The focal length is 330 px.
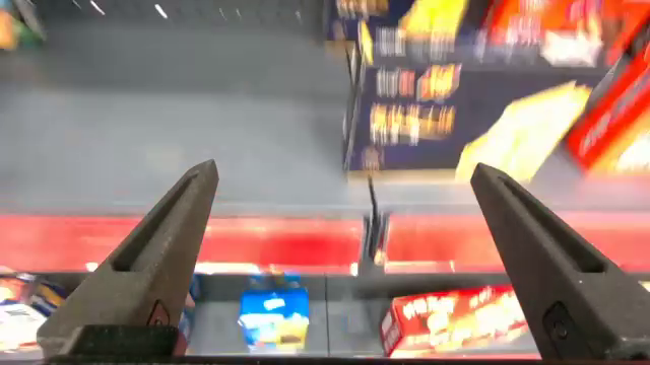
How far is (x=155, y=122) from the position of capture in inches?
12.02

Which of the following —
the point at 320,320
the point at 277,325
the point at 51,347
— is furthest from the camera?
the point at 320,320

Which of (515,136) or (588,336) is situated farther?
(515,136)

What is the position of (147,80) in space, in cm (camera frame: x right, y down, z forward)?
(-18.1, -10.4, 34.4)

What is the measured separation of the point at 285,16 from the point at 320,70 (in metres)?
0.11

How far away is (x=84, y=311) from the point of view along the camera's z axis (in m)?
0.07

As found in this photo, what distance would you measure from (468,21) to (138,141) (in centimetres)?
39.4

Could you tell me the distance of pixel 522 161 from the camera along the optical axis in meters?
0.27

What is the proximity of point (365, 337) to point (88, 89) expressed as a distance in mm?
558

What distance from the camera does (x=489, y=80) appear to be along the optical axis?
0.714ft

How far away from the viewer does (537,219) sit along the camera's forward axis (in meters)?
0.09

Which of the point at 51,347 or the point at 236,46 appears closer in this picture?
the point at 51,347

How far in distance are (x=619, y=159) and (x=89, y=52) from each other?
1.758 ft

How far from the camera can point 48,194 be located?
9.68 inches

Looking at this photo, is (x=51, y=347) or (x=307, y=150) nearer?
(x=51, y=347)

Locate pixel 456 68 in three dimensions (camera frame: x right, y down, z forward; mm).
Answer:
(85, -72, 211)

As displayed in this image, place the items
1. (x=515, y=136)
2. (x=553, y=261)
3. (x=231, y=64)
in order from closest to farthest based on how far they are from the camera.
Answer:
(x=553, y=261), (x=515, y=136), (x=231, y=64)

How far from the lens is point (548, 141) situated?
259 mm

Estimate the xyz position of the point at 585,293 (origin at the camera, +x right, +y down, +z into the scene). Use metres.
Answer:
(0.057, 0.024, 0.071)

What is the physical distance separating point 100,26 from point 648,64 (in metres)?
0.55

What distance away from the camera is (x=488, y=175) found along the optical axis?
0.373 ft

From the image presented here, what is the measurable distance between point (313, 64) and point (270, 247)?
23.0 centimetres

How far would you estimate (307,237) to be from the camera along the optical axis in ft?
0.83
